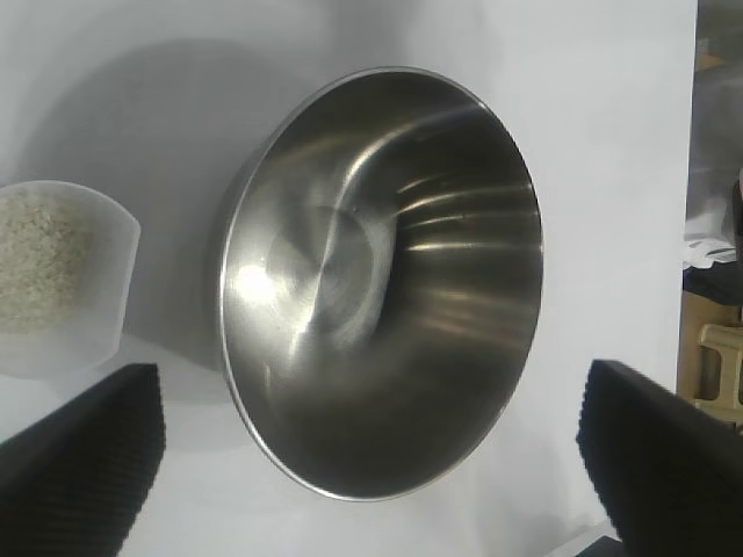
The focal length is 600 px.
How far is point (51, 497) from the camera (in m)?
0.08
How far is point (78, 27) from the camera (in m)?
0.29
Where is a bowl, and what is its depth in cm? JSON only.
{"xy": [383, 280], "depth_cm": 38.4}
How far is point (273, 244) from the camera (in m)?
0.35
